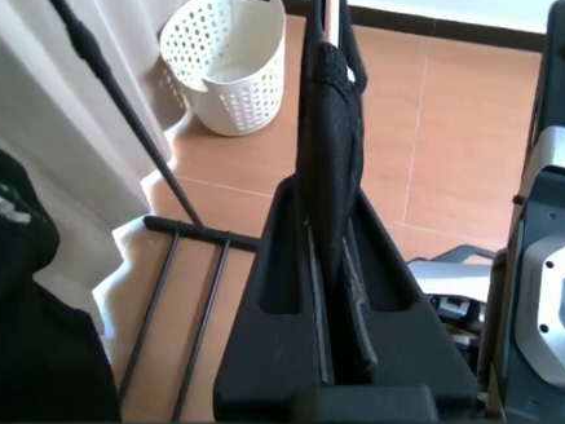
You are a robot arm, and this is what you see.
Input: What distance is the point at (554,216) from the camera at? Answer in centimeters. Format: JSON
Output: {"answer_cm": 43.1}
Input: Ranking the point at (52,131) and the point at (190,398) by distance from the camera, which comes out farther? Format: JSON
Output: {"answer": "point at (190,398)"}
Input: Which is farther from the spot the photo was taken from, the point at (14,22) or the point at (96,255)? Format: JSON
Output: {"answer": "point at (96,255)"}
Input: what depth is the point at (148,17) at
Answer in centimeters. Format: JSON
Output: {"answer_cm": 114.2}
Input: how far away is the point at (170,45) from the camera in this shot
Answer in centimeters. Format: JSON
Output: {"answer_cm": 128.2}
